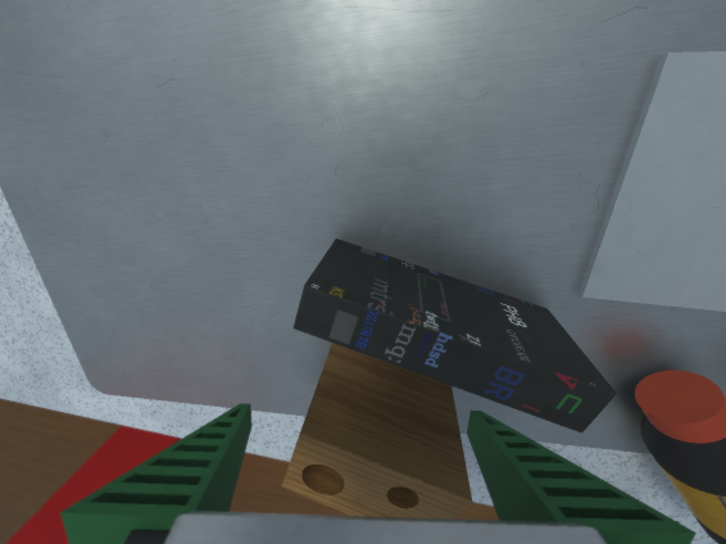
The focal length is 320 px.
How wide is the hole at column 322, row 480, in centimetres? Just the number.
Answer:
2
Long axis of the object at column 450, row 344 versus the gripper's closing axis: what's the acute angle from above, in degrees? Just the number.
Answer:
14
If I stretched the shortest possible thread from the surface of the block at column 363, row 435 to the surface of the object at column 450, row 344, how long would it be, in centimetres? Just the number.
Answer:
5
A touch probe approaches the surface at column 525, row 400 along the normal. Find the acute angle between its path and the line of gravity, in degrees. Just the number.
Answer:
0
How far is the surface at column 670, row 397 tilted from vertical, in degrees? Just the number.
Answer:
0
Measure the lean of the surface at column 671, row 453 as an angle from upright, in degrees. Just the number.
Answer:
26
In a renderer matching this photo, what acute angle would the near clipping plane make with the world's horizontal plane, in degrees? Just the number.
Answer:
24
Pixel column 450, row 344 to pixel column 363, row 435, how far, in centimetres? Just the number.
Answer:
7
